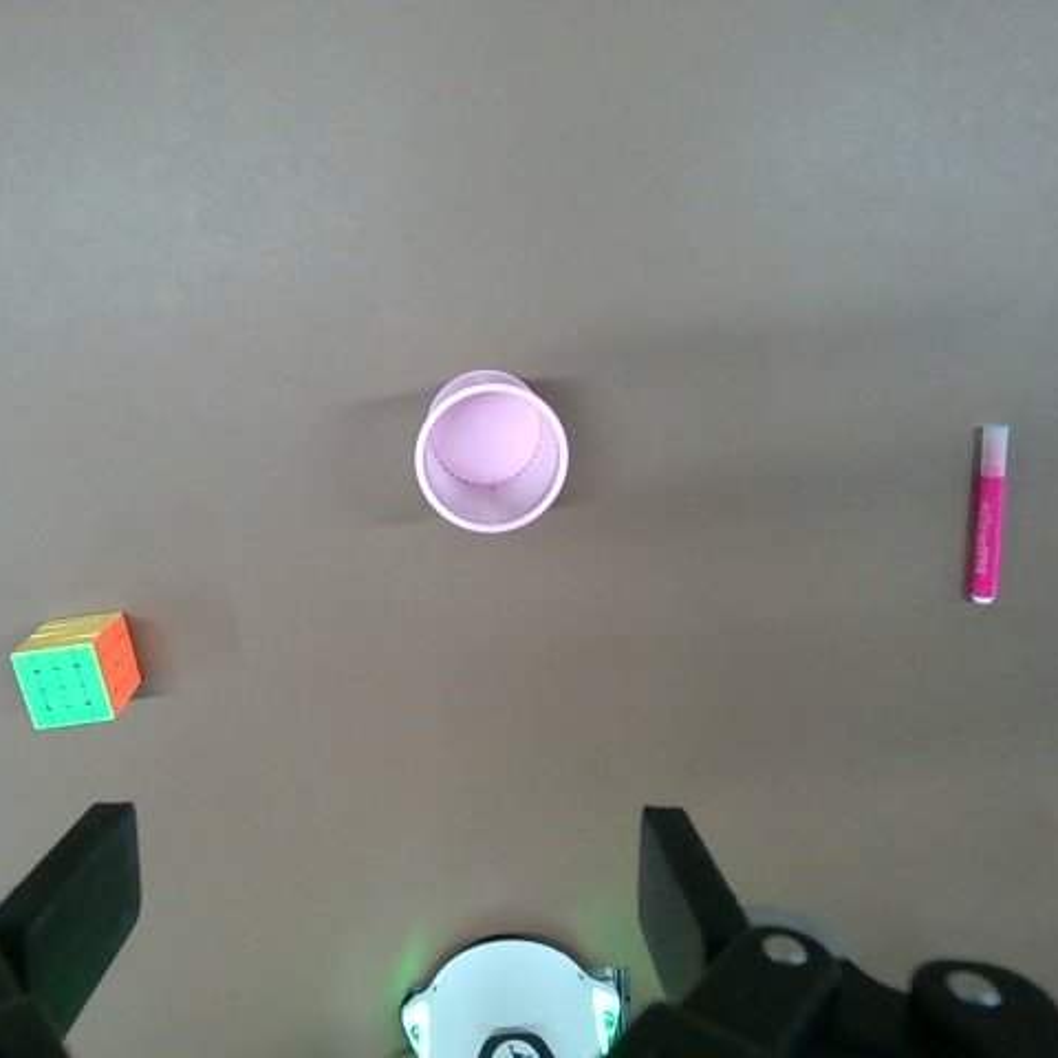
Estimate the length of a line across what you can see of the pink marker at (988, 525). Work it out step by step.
Actual size ≈ 12.9 cm
Endpoints: (983, 603), (996, 427)
Size in pixels = √((996 - 983)² + (603 - 427)²) = 176 px
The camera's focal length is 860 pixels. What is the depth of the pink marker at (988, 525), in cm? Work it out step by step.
Distance = focal length × actual size / size in pixels = 860 × 12.9 / 176 = 63.0 cm
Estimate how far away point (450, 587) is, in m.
0.633
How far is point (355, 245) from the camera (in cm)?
56.2
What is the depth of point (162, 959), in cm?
73.7
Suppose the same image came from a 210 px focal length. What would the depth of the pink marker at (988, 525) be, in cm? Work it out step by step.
Distance = focal length × actual size / size in pixels = 210 × 12.9 / 176 = 15.4 cm
